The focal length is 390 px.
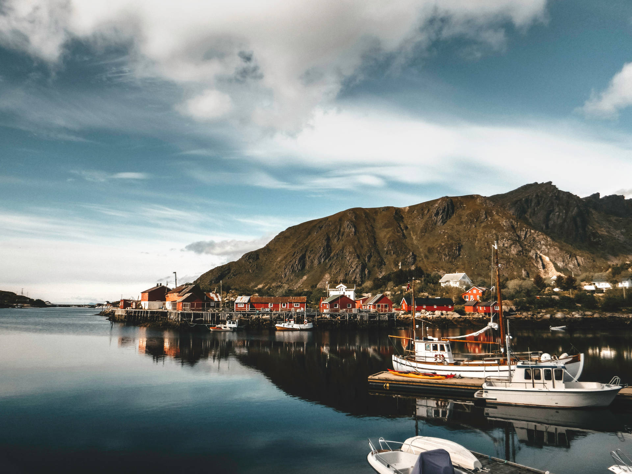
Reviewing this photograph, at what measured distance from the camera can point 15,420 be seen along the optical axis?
26.2 m

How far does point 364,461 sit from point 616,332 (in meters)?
80.6

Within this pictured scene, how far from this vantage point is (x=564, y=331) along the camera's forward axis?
79812 millimetres

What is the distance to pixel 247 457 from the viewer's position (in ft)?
67.7

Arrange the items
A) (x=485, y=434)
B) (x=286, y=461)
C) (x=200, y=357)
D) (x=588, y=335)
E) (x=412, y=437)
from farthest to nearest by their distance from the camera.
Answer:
(x=588, y=335), (x=200, y=357), (x=485, y=434), (x=286, y=461), (x=412, y=437)

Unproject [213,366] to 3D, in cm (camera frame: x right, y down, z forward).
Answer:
(-1227, 1546, 4609)

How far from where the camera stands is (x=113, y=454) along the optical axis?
68.6 feet

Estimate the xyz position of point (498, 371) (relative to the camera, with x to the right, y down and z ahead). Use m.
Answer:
(15.26, 11.20, 32.16)

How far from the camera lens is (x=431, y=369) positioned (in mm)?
35406

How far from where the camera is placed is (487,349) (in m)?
66.9

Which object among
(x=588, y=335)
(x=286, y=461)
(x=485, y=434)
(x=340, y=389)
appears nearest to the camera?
(x=286, y=461)

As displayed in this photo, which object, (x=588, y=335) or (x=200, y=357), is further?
(x=588, y=335)

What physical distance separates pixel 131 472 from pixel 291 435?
8956 mm

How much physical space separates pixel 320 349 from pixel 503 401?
3454 cm

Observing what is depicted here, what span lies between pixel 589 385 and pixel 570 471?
36.7 feet

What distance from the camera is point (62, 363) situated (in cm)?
4778

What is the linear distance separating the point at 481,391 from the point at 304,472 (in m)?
16.8

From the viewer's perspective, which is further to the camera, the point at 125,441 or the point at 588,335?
the point at 588,335

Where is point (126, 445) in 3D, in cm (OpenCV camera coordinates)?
(-1082, 1193, 2200)

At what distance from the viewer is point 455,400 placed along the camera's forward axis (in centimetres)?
3062

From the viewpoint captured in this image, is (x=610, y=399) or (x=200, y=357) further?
(x=200, y=357)

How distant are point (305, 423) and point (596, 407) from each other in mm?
20141

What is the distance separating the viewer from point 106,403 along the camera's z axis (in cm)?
3053
